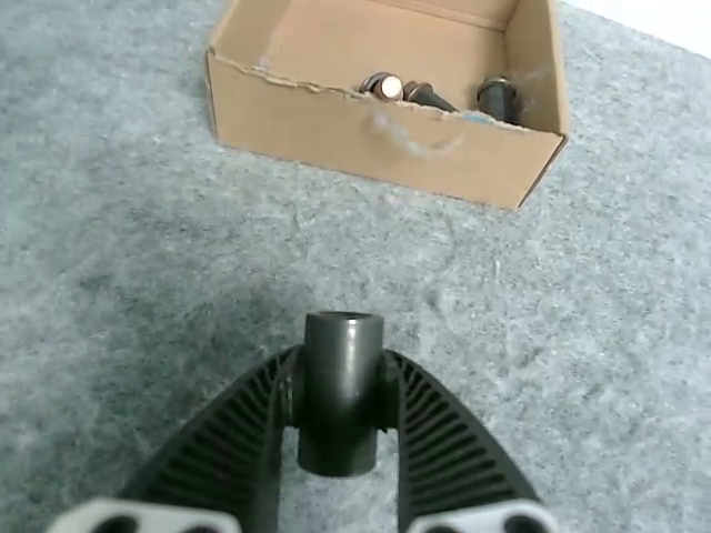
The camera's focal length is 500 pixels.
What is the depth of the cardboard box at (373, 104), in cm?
21.4
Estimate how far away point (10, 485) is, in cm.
15.1
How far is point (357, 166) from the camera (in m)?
0.234
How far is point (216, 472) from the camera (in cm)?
8.4
